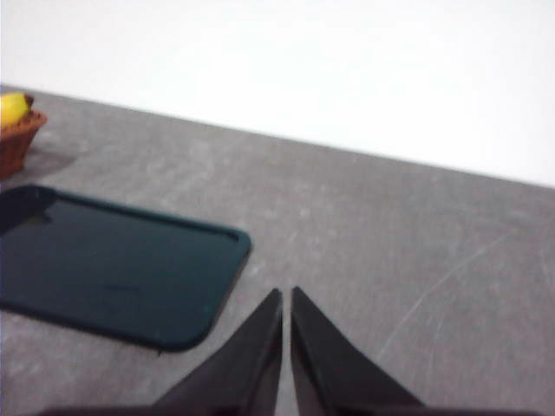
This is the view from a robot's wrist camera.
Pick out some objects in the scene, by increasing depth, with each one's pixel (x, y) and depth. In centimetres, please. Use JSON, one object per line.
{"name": "dark green tray", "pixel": [136, 276], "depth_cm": 33.1}
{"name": "brown basket", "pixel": [16, 139], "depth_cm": 43.6}
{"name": "yellow fruit", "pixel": [14, 106], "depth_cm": 43.6}

